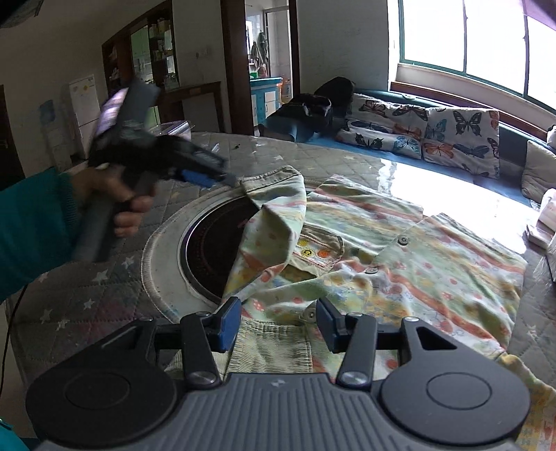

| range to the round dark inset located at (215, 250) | 301 millimetres |
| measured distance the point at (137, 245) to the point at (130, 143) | 159 millimetres |
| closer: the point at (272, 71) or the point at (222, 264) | the point at (222, 264) |
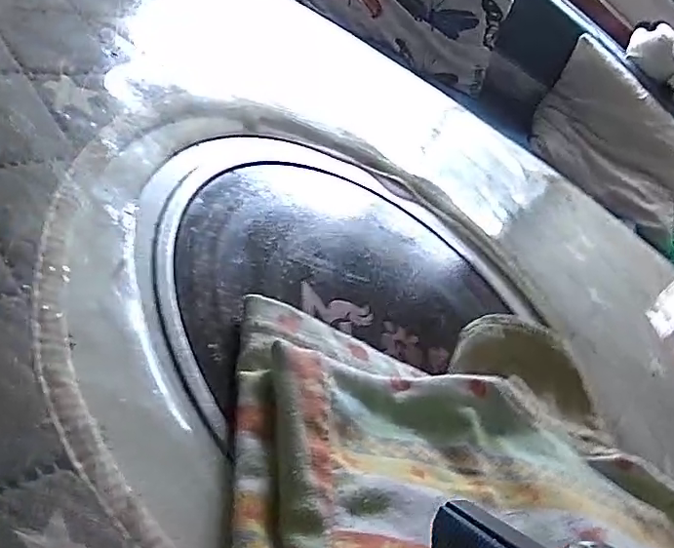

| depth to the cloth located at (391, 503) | 217 millimetres |
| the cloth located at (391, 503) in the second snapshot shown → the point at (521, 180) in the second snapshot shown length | 405 millimetres |
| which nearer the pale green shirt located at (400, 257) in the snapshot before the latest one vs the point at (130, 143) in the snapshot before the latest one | the point at (130, 143) in the snapshot before the latest one |
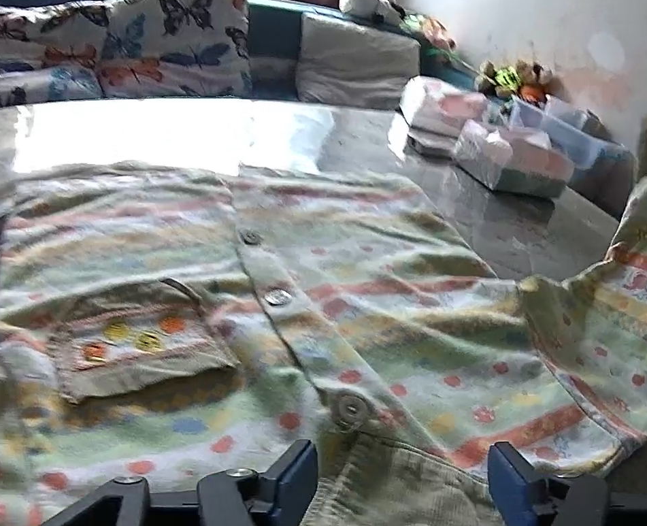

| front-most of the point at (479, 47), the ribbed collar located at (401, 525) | the ribbed collar located at (401, 525) |
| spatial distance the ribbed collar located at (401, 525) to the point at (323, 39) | 2124 millimetres |
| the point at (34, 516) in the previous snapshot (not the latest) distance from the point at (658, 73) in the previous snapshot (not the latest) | 2439 millimetres |
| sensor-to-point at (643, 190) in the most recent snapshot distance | 292 millimetres |
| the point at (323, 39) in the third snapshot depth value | 2010 millimetres |
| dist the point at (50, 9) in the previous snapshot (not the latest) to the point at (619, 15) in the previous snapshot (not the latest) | 2571 millimetres |
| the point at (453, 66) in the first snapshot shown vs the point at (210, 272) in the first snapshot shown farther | the point at (453, 66) in the first snapshot shown |
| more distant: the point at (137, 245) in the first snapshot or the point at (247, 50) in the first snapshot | the point at (247, 50) in the first snapshot |
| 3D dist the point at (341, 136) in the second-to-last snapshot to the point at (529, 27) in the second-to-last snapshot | 1814 millimetres |
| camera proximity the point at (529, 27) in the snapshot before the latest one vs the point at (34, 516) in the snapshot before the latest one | the point at (34, 516) in the snapshot before the latest one |
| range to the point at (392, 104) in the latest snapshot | 2048 millimetres |
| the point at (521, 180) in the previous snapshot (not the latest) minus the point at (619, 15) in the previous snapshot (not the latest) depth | -1865 millimetres |
